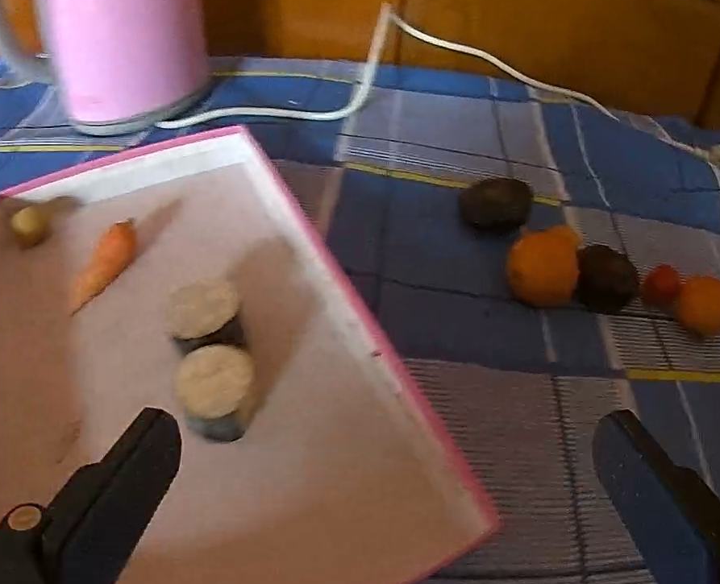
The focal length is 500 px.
how far is the spot at pixel x=600, y=62 from the spot at pixel x=206, y=97 in real life
1: 0.421m
2: 0.262m
=> 1
i need the depth for the spot at pixel x=68, y=308
1: 0.141m
2: 0.394m
3: 0.236m
=> 3
Measure the spot at pixel x=68, y=308 to the spot at pixel x=536, y=414, straight line.
1: 0.432m
2: 0.246m
3: 0.757m
4: 1.329m
=> 2
What's the z-distance of the spot at pixel x=206, y=97 from the camera?
1: 0.263m
2: 1.003m
3: 0.642m
4: 0.411m
=> 4
How far do you reckon the spot at pixel x=195, y=414 is from the spot at pixel x=144, y=131?
1: 0.426m
2: 0.288m
=> 2
